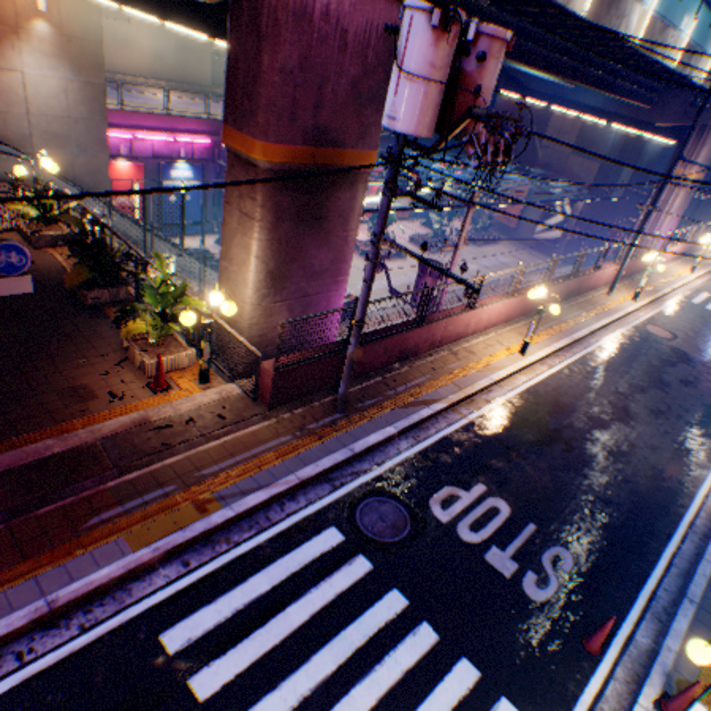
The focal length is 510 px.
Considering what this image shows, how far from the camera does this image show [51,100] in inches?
870

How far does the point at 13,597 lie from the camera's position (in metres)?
6.97

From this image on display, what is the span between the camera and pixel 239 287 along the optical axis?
459 inches

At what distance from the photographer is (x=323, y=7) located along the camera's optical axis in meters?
9.09

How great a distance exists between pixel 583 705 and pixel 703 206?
47.4 metres

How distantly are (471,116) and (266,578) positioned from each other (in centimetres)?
749

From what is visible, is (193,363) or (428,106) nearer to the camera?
(428,106)

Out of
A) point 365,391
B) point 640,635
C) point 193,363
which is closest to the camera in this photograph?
point 640,635

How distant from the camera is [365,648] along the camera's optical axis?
732 cm

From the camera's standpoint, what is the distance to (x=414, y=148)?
8394mm

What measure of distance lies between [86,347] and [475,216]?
158ft

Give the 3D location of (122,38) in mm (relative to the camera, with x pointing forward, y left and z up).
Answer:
(44624, 19179, 26339)

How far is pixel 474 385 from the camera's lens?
540 inches

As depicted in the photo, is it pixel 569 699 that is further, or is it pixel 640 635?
pixel 640 635

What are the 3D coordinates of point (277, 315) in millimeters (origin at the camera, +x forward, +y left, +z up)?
(12232, 1790, 920)

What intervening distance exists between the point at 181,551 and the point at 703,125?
36.5 meters

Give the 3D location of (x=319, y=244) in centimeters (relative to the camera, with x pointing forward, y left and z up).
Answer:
(1197, 80, 256)

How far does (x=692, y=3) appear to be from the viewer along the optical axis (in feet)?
66.7

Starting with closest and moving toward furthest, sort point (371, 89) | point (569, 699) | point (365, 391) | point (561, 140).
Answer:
point (569, 699) < point (371, 89) < point (365, 391) < point (561, 140)

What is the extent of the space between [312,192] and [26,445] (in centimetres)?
714

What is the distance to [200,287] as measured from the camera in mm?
20894

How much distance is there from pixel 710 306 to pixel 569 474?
67.0ft

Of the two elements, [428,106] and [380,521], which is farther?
[380,521]
